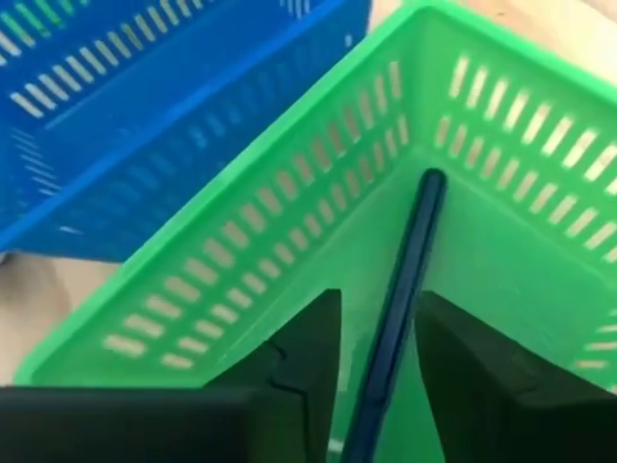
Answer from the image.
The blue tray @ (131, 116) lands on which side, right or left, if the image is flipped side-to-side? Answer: right
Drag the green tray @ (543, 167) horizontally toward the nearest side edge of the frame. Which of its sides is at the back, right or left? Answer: left
